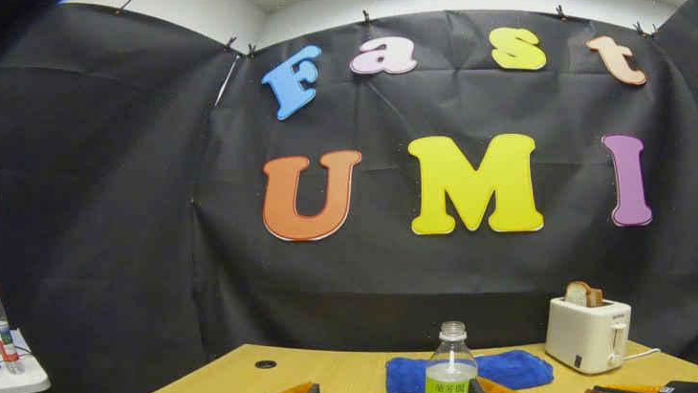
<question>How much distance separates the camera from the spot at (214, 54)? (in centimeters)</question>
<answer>~104 centimeters</answer>
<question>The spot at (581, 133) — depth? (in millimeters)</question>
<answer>~633 millimeters</answer>
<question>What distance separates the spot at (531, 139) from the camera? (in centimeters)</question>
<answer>~67 centimeters</answer>
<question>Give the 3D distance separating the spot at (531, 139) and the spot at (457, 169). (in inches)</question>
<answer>~9 inches</answer>
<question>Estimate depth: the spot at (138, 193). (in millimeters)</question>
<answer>~725 millimeters</answer>
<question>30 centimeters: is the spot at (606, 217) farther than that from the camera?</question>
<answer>yes</answer>
